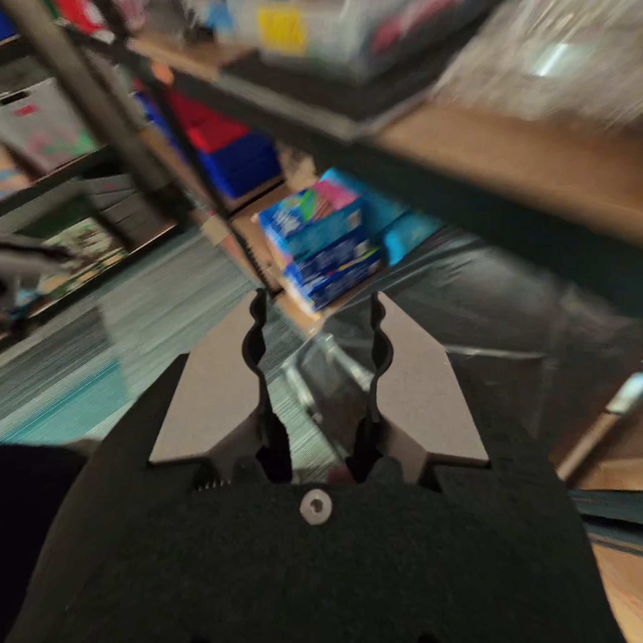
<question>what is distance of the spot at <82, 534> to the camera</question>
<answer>4.9 centimeters</answer>
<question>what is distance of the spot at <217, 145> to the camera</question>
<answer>96.0 centimeters</answer>
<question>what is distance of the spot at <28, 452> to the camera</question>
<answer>32.4 centimeters</answer>
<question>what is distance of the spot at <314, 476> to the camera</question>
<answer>112.5 centimeters</answer>
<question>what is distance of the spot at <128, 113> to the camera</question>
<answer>160.2 centimeters</answer>
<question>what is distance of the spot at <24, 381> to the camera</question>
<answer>170.0 centimeters</answer>
